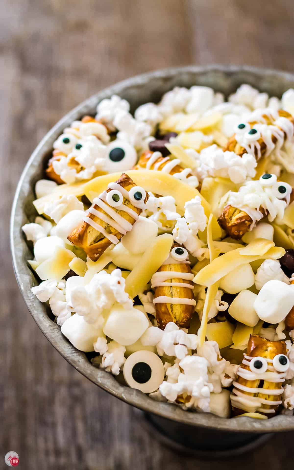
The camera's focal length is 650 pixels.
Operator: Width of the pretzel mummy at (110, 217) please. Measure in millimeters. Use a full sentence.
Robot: The pretzel mummy at (110, 217) is roughly 16mm across.
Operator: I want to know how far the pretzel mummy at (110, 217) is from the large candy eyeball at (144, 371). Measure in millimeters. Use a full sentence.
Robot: The large candy eyeball at (144, 371) lies at a distance from the pretzel mummy at (110, 217) of about 56mm.
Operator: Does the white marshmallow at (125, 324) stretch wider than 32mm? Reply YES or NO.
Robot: NO
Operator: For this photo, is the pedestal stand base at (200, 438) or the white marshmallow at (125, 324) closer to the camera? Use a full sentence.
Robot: For the pedestal stand base at (200, 438) versus the white marshmallow at (125, 324), closer to the camera is the white marshmallow.
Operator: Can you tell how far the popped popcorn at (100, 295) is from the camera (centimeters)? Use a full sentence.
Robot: Looking through the camera, the popped popcorn at (100, 295) is about 23cm away.
